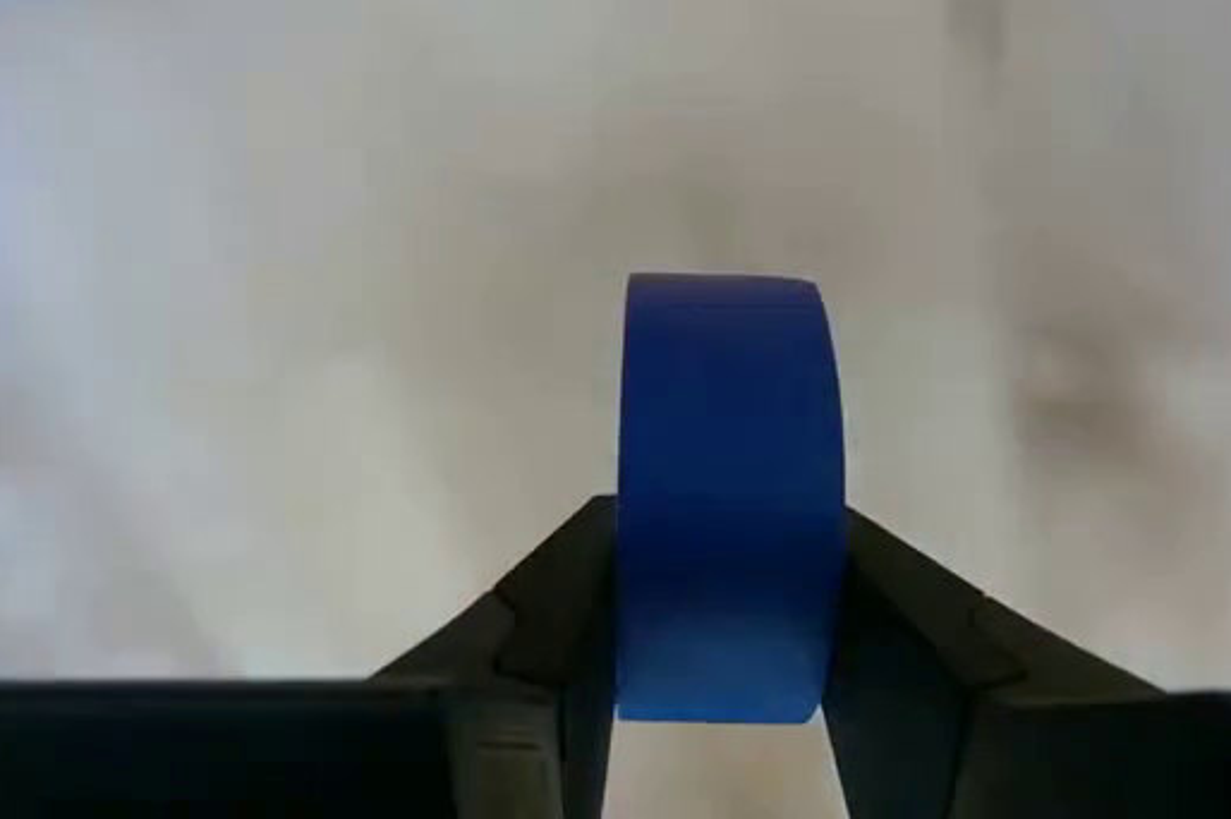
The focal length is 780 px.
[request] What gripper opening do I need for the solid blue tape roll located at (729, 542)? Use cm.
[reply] 2.4 cm.
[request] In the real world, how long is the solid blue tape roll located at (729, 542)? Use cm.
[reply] 5.6 cm.
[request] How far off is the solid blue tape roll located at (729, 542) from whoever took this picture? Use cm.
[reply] 8.5 cm.
